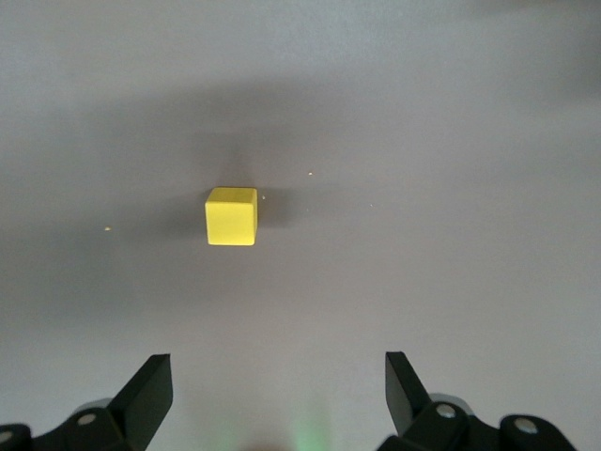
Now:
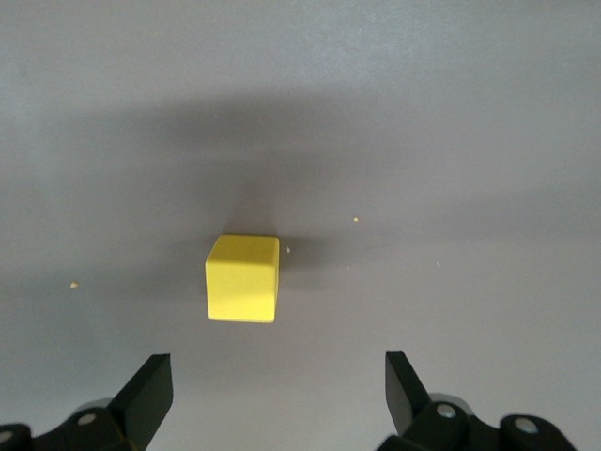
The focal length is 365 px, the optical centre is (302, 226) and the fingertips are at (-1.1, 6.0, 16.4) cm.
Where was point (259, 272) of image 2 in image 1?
[243, 209]
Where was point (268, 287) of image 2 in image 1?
[249, 219]
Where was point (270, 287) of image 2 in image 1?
[251, 220]
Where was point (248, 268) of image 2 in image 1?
[235, 206]
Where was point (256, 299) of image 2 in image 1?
[241, 228]
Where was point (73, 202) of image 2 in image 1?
[106, 166]
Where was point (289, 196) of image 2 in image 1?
[264, 159]
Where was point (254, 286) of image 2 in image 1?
[239, 219]
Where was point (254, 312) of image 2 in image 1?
[240, 238]
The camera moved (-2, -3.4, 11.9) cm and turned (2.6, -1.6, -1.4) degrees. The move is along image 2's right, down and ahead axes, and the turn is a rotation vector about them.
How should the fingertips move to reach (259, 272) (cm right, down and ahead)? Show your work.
In image 1: (243, 209)
Lens distortion: small
Corrected for the turn = (243, 209) rotated by (-2.6, 1.6, 1.4) degrees = (254, 224)
Parallax in y = 224 - 272 = -48 px
Pixels from centre = 224 - 226 = -2 px
Depth = (focal length · move down - pixels from centre · move ahead) / parallax = (365 · (-3.4) - (-2) · 11.9) / (-48) = (-1241 - (-23.8)) / (-48) = -1217.2 / (-48) = 25.4 cm
Right of the camera = (x - centre x) · depth / focal length = (259 - 302) · 25.4 / 365 = -3.0 cm
Down from the camera = (y - centre y) · depth / focal length = (272 - 226) · 25.4 / 365 = 3.2 cm
Offset = (right, down, depth) - fingertips = (-3.0, 3.2, 25.4) - (-1.1, 6.0, 16.4) = (-1.9, -2.8, 9.0) cm
Is that point where the fingertips would close? no
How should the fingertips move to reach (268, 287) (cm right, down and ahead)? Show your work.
In image 1: (249, 219)
Lens distortion: small
Corrected for the turn = (249, 219) rotated by (-2.6, 1.6, 1.4) degrees = (259, 234)
Parallax in y = 234 - 287 = -53 px
Pixels from centre = 234 - 226 = 8 px
Depth = (focal length · move down - pixels from centre · move ahead) / parallax = (365 · (-3.4) - 8 · 11.9) / (-53) = (-1241 - 95.2) / (-53) = -1336.2 / (-53) = 25.2 cm
Right of the camera = (x - centre x) · depth / focal length = (268 - 302) · 25.2 / 365 = -2.3 cm
Down from the camera = (y - centre y) · depth / focal length = (287 - 226) · 25.2 / 365 = 4.2 cm
Offset = (right, down, depth) - fingertips = (-2.3, 4.2, 25.2) - (-1.1, 6.0, 16.4) = (-1.2, -1.8, 8.8) cm
Is that point where the fingertips would close? no
